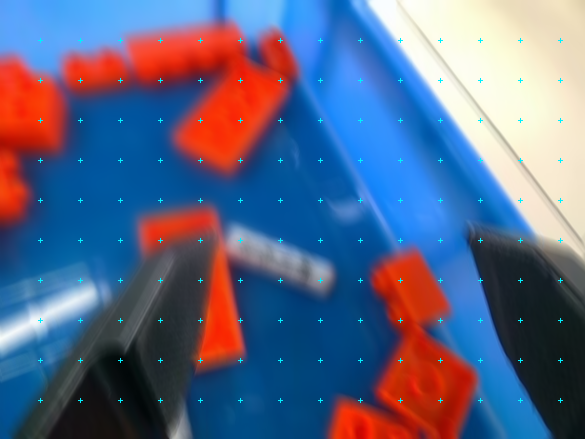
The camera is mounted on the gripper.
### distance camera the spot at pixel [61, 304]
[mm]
~138 millimetres

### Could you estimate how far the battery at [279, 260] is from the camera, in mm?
~149 millimetres

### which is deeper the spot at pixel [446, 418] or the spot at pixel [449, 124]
The spot at pixel [449, 124]

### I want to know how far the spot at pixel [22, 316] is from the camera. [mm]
~134 millimetres

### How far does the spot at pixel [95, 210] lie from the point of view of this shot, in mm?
~155 millimetres

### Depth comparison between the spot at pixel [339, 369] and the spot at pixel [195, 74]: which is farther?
The spot at pixel [195, 74]

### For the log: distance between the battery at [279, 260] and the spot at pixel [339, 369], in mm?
~49 millimetres

